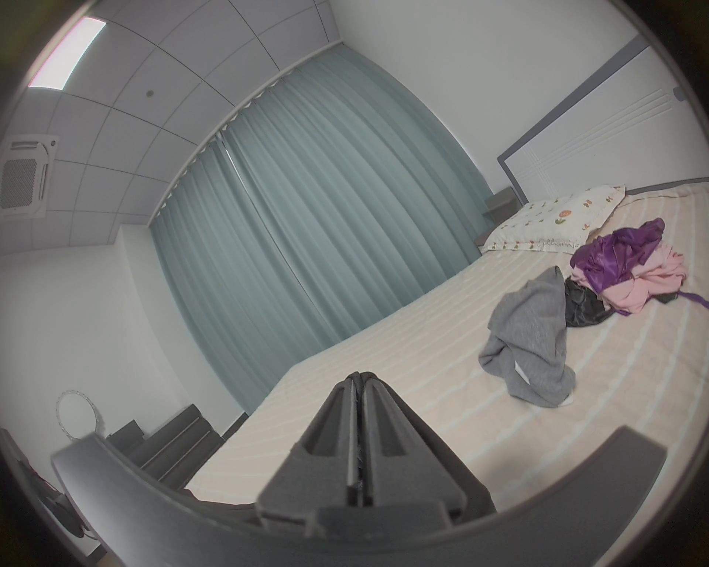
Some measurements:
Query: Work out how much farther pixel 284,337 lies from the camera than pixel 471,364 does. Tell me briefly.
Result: Something like 1.25 m.
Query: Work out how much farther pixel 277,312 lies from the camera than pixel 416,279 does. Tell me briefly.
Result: Something like 0.21 m.
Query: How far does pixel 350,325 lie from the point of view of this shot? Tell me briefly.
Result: Estimated at 1.51 m.
